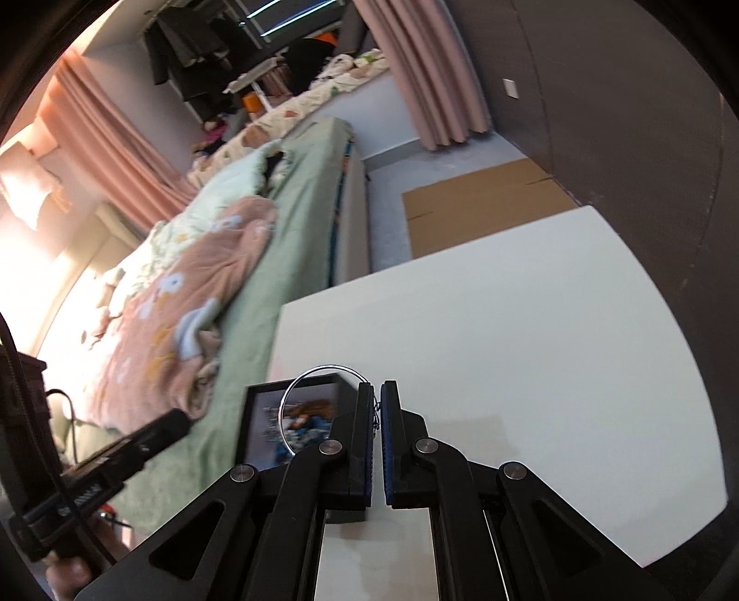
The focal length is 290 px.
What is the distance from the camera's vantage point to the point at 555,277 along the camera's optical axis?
0.236 metres

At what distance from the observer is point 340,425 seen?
96 millimetres

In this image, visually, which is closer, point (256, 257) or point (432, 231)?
point (256, 257)

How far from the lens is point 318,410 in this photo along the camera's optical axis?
244mm

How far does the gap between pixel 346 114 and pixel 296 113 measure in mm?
285

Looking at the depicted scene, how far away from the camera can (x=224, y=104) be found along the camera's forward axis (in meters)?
1.497

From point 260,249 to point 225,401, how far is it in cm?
32.7

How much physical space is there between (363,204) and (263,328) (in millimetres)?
886

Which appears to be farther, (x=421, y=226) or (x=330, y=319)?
(x=421, y=226)

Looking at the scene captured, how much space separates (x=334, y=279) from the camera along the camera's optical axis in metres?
0.649

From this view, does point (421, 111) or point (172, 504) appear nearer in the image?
point (172, 504)

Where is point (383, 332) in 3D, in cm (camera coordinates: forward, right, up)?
(29.5, 1.0, -1.4)

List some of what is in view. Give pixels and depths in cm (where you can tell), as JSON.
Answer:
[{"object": "box", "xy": [254, 416], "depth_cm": 24.7}, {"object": "thin silver bangle", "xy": [296, 393]}]

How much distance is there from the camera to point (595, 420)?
15.6 cm

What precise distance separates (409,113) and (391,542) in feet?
5.317

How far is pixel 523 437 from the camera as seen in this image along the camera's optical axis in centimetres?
17.9

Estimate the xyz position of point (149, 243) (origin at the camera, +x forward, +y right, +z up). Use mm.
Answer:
(1040, -1087, 364)

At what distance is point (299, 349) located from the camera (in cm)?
33.6
